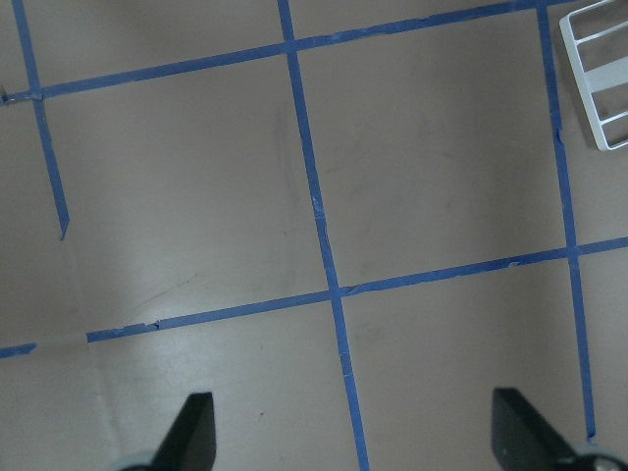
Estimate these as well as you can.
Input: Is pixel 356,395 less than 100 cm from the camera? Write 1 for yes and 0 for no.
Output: 1
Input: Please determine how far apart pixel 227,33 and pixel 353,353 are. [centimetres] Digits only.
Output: 33.3
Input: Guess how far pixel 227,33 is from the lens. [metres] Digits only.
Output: 0.423
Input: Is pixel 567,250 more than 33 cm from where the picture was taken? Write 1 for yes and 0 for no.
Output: 1
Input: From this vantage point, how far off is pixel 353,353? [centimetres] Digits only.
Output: 45.8
